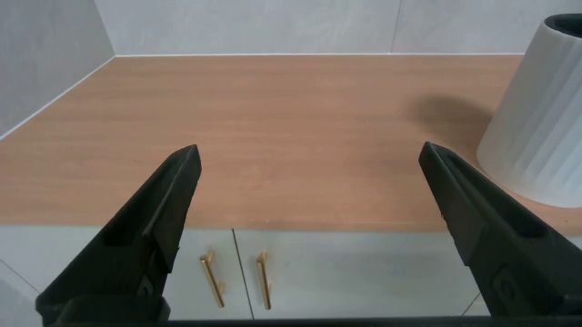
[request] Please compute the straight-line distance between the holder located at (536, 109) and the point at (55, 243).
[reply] 0.65 m
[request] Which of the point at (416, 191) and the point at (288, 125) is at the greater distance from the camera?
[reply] The point at (288, 125)
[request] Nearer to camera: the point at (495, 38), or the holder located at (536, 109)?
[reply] The holder located at (536, 109)
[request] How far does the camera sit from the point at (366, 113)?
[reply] 0.58 m
